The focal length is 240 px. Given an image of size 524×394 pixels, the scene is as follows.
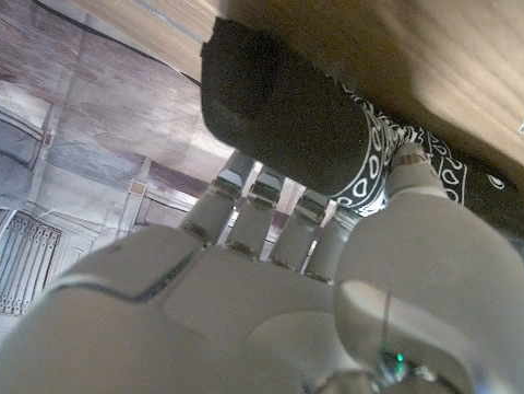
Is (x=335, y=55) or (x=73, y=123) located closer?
(x=335, y=55)

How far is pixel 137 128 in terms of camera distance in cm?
51.4

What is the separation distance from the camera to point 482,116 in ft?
0.356

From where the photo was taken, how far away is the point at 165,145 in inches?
20.39

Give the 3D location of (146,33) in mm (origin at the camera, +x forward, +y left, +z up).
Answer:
(355, 150, 201)

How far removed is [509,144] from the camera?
11.5 cm

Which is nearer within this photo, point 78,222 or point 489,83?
point 489,83

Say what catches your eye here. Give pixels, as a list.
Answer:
- dark roll [289, 120]

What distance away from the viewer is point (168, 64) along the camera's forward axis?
0.494 meters

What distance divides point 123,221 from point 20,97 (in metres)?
0.261

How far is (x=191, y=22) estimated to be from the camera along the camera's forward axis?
22.1 centimetres

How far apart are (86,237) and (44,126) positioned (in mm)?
204

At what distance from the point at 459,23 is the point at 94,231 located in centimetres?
61.5

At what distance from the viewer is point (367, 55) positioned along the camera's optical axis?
11.8 centimetres

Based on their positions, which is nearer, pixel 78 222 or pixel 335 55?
pixel 335 55

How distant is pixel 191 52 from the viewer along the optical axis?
12.49 inches

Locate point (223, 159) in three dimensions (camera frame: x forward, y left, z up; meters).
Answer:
(0.526, 0.077, 0.072)

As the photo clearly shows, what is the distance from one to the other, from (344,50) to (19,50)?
1.967ft
